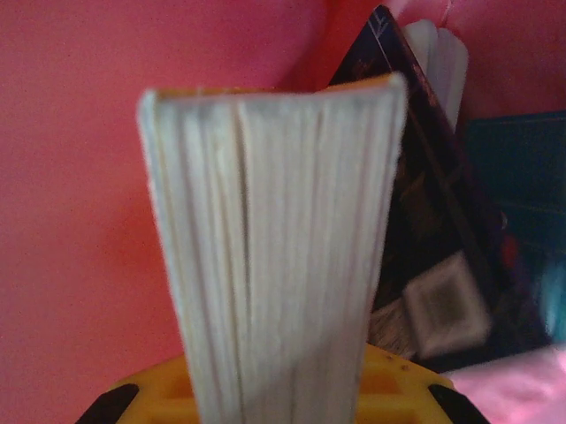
| camera range to point [314, 128] (cm) | 4 |
| point [230, 392] z distance from camera (cm) | 5 |
| estimated depth of the thick yellow-covered book near [273, 247] (cm) | 5 |
| 3D distance between point [295, 377] and the thick yellow-covered book near [273, 247] (cm) | 2 |
